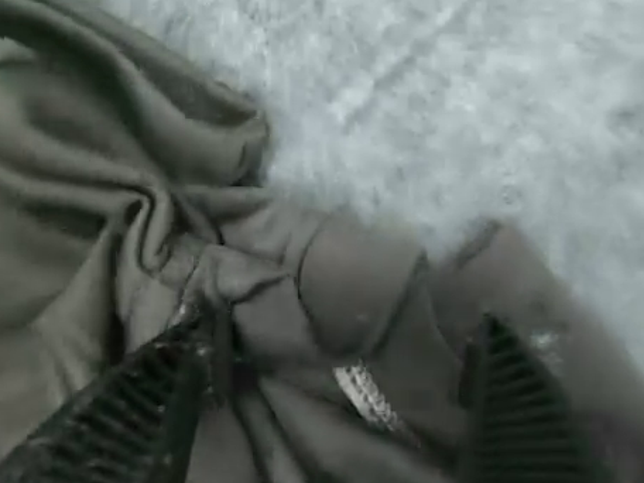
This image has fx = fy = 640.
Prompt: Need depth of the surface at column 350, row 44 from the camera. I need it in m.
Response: Approximately 0.120 metres.

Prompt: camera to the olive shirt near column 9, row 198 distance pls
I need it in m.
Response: Roughly 0.123 metres from the viewpoint.

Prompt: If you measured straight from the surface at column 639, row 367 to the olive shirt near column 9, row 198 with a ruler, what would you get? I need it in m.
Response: Just about 0.130 metres.

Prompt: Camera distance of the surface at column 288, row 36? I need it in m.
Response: I'd say 0.119 metres.

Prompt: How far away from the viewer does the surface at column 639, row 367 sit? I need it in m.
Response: Around 0.134 metres.

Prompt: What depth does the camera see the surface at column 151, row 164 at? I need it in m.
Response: Around 0.123 metres.

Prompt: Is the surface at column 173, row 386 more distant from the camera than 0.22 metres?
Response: no

